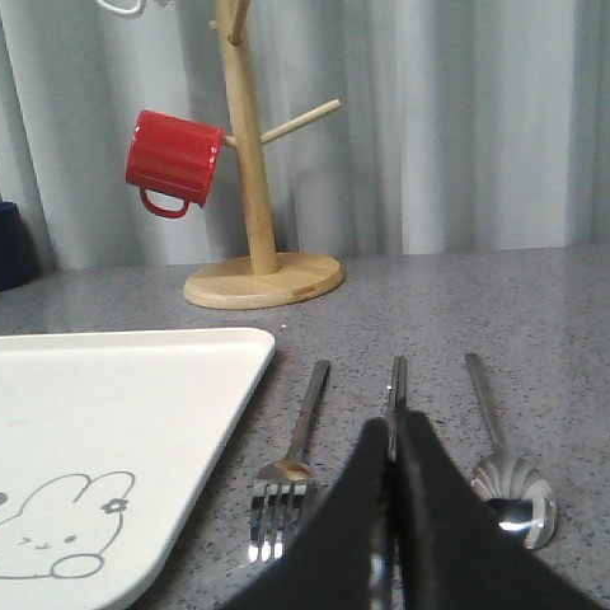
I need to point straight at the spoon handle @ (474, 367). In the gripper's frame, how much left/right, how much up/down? 5.3 cm right and 11.7 cm down
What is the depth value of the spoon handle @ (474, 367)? 40.2 cm
